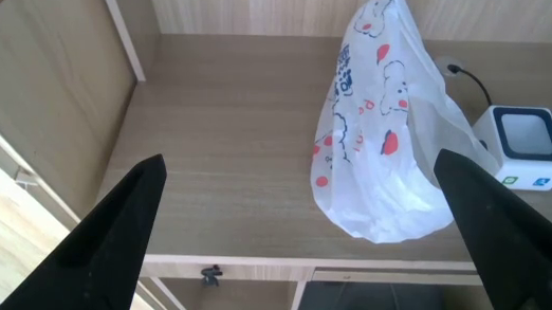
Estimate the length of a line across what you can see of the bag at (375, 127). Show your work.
Physical size ≈ 27.3 cm
Endpoints: (337, 61), (434, 231)
Size in pixels = √((434 − 337)² + (231 − 61)²) = 196 px
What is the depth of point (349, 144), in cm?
46.0
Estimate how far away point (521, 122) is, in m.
0.508
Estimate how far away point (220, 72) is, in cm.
65.5
